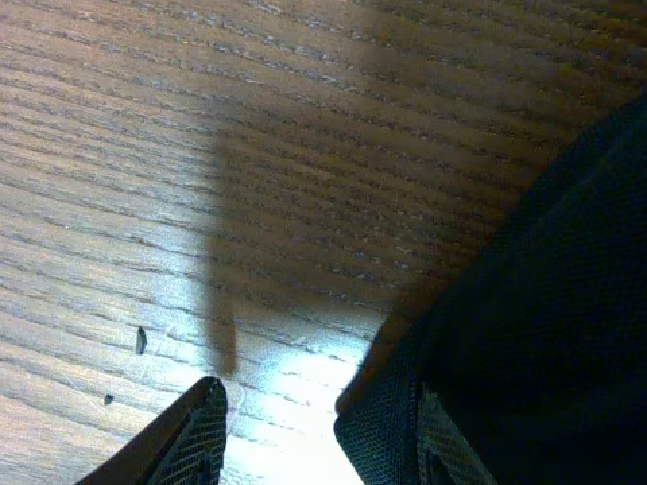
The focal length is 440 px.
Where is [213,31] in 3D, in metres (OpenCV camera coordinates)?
(-0.021, -0.041, 0.084)

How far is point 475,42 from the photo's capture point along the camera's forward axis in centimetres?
8.3

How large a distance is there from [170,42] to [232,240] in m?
0.04

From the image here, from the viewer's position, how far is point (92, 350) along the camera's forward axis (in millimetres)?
103

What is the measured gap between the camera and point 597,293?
3.60 inches

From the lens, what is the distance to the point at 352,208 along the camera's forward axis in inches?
3.62

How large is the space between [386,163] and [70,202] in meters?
0.07

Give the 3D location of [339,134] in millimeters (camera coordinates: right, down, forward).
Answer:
(3, -22, 88)

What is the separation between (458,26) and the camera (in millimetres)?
82

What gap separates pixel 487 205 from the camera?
91mm

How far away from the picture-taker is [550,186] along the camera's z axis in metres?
0.09

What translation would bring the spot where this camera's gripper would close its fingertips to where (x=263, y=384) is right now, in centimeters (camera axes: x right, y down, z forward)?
(-1.1, 0.0, 0.8)

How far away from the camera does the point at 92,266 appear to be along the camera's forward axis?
97 millimetres

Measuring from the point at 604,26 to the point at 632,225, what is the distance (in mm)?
38

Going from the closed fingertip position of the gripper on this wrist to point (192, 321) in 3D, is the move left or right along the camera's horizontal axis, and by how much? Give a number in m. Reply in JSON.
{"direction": "left", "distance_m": 0.027}

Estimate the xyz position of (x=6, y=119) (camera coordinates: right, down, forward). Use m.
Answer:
(-0.067, -0.026, 0.089)

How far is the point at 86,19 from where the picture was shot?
84mm

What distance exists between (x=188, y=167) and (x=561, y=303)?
0.08 meters

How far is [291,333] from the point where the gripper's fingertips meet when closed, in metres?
0.01

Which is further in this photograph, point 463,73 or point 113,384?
point 113,384

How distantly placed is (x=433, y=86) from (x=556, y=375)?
67 mm
